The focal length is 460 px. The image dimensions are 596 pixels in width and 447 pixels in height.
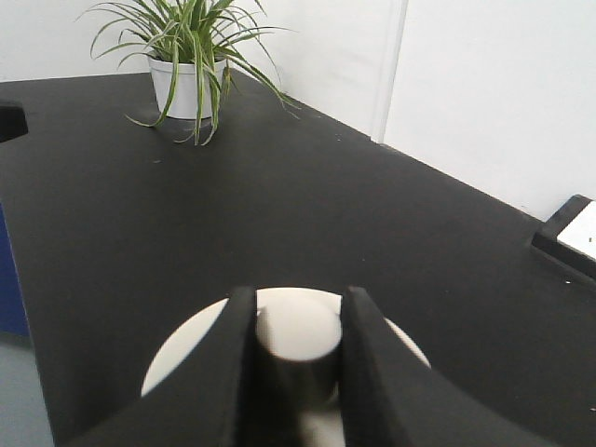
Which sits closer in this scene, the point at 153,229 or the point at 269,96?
the point at 153,229

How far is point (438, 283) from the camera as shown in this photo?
59.9 cm

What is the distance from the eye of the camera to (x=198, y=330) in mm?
137

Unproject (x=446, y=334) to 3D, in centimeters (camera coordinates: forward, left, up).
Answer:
(51.7, -16.8, -14.2)

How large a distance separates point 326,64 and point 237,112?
9.89 inches

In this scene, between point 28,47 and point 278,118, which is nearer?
point 278,118

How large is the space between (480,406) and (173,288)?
51.1 centimetres

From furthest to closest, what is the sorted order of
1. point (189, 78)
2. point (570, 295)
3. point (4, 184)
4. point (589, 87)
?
point (189, 78)
point (4, 184)
point (589, 87)
point (570, 295)

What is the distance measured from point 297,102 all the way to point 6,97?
71.3cm

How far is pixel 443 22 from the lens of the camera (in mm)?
839

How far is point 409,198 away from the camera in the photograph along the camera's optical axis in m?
0.800

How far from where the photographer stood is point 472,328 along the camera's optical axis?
52.9cm

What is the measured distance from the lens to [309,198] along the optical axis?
0.774 m

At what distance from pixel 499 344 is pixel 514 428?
485 mm

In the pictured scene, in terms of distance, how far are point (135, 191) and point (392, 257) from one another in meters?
0.426

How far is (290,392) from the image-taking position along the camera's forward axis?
4.25 inches

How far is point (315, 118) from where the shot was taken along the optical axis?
1.142 meters

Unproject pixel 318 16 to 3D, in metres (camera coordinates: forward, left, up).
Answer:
(1.122, -0.053, 0.473)

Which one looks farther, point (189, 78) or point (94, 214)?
point (189, 78)

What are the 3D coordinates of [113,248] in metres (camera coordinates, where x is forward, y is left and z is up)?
(0.613, 0.246, -0.052)

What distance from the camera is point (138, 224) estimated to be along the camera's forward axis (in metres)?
0.667

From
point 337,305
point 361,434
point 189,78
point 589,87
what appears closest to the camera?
point 361,434

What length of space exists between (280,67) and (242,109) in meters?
0.232
